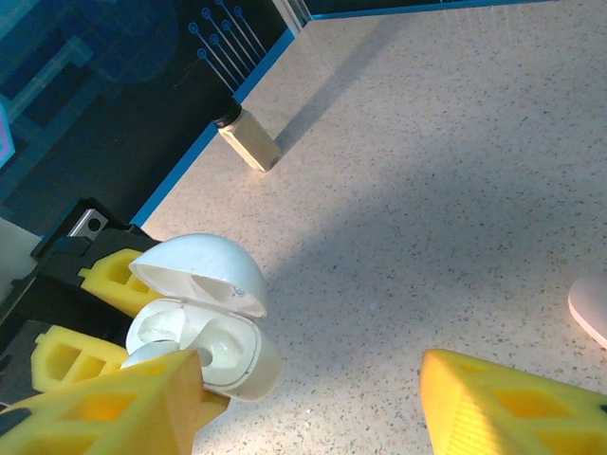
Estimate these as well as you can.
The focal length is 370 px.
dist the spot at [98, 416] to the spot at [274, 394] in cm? Approximately 30.5 cm
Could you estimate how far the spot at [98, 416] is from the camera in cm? Approximately 7.2 cm
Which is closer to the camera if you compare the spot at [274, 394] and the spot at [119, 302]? The spot at [119, 302]
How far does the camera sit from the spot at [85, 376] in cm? Approximately 11.7 cm
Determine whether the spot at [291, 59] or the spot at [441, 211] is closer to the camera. The spot at [441, 211]
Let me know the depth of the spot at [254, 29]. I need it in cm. Approximately 73.6 cm
